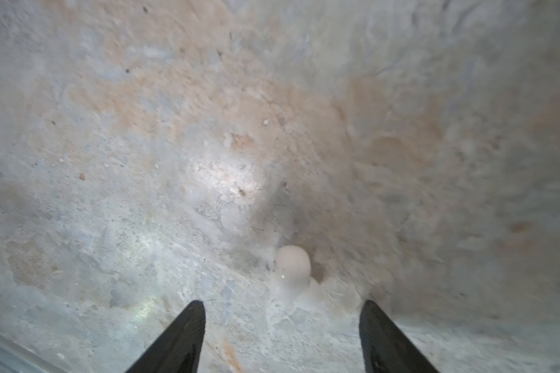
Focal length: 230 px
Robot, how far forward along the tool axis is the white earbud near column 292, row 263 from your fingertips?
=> 0.010 m
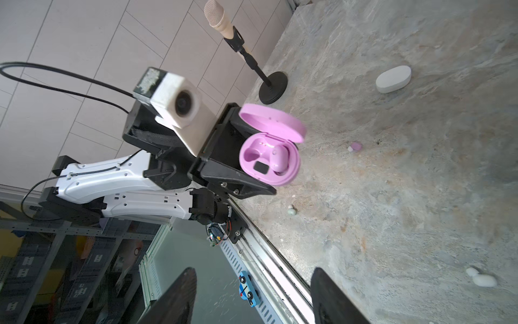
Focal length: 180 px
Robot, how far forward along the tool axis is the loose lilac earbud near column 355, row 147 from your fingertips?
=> 0.325 m
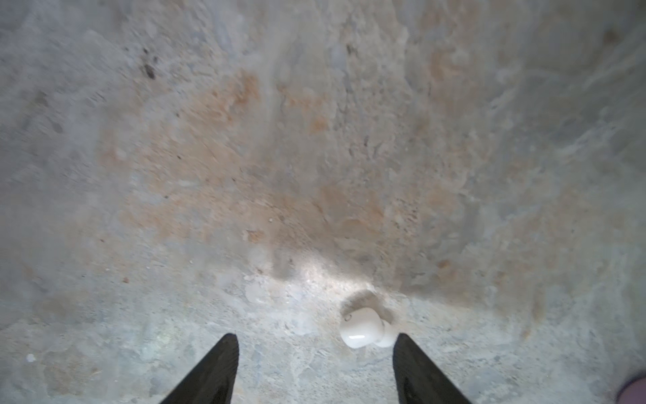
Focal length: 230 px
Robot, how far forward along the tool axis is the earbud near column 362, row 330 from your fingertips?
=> 0.020 m
